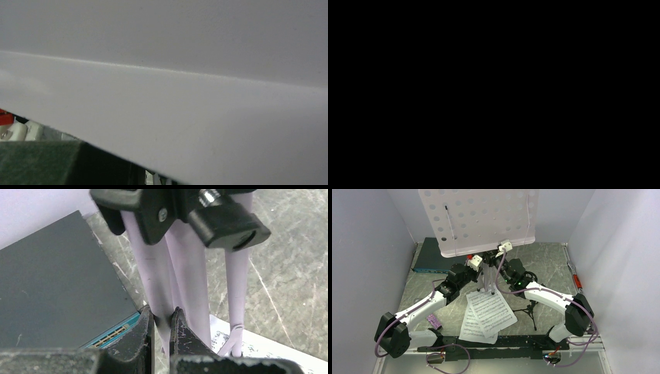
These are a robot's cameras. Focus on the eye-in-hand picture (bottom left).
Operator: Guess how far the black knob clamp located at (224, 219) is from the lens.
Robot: The depth is 70 millimetres.
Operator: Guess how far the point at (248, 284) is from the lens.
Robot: The depth is 384 millimetres.
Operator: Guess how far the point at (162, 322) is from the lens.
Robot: The depth is 111 millimetres.
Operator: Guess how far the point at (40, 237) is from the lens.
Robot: The depth is 462 millimetres.
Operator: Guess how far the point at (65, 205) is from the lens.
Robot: The depth is 493 millimetres.
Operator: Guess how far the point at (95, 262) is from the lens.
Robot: The depth is 410 millimetres.
